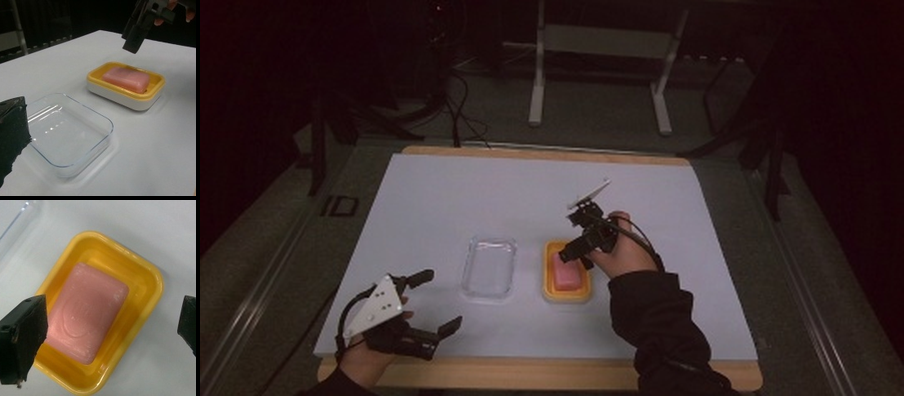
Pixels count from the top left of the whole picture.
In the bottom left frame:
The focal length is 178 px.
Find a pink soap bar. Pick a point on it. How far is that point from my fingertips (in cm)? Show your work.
Where the fingertips would meet: at (109, 308), depth ≈ 11.2 cm
Pink soap bar: at (86, 312), depth ≈ 14.6 cm
Forward = object depth - fingertip depth = 14.6 - 11.2 = 3.4 cm
Right of the fingertips ≈ -1.6 cm
Down from the fingertips ≈ 0.5 cm
Straight-line distance = √(forward² + right² + down²) = √(3.4² + (-1.6)² + 0.5²) = 3.8 cm
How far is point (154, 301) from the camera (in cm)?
15.0
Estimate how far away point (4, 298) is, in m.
0.195
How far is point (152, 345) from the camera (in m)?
0.183
